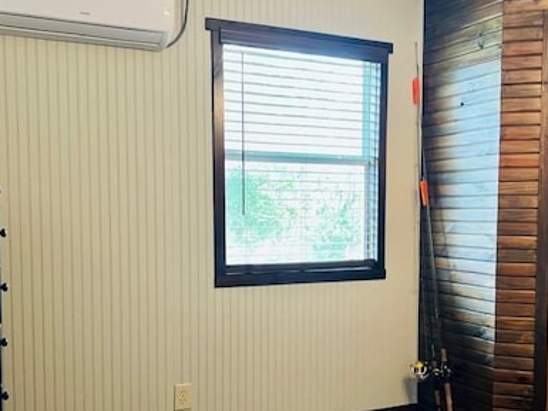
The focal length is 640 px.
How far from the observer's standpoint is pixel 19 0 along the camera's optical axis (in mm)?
2493

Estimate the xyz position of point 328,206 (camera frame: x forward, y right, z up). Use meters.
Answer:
(3.33, 0.28, -0.01)

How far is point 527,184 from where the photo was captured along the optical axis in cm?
287

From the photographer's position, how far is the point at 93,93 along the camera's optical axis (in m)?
2.81

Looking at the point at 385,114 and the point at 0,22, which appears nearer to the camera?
the point at 0,22

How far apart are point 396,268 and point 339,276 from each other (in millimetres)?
370

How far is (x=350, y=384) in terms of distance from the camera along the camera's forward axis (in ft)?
11.0

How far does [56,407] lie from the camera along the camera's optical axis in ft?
8.96

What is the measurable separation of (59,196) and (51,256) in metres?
0.25

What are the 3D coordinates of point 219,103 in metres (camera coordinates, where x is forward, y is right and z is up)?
(3.05, -0.25, 0.47)

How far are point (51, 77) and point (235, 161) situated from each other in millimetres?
874

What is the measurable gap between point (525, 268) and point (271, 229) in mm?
1226

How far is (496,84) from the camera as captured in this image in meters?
2.96

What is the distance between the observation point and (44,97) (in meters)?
2.74

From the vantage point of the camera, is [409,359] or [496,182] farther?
[409,359]

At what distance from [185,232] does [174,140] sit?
1.38 ft

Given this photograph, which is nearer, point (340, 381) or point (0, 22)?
point (0, 22)

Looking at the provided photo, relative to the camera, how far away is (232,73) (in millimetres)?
3101

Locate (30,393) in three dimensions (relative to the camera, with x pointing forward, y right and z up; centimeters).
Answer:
(269, -102, -79)

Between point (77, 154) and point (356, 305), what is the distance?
1582 millimetres

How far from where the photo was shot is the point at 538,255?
2.85 meters
